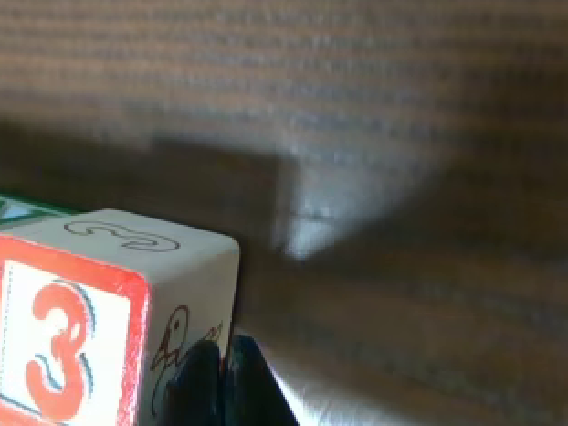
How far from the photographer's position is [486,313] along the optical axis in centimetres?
9.6

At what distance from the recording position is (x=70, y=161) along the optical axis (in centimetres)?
11.5

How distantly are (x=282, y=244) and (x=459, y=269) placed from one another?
0.029m

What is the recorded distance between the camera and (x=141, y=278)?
77 millimetres

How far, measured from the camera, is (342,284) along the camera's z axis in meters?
0.102

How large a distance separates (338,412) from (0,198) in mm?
76

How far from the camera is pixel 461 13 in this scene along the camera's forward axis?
89 millimetres

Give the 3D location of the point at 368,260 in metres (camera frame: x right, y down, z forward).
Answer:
(0.013, 0.008, 0.100)

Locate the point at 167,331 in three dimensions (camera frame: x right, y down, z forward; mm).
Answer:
(-16, 16, 83)

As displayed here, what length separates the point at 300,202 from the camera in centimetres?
10.2

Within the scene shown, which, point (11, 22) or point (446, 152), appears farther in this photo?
point (11, 22)

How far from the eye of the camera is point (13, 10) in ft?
0.373

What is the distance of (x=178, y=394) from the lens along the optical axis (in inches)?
2.92

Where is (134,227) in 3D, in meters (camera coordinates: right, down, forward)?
(-0.026, 0.002, 0.101)

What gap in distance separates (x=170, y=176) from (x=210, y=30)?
2.8 centimetres

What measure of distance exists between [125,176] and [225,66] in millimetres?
29

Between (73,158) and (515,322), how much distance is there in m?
0.084

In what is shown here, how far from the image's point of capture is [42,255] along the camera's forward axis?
3.17 inches

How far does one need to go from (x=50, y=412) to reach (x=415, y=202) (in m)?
0.063
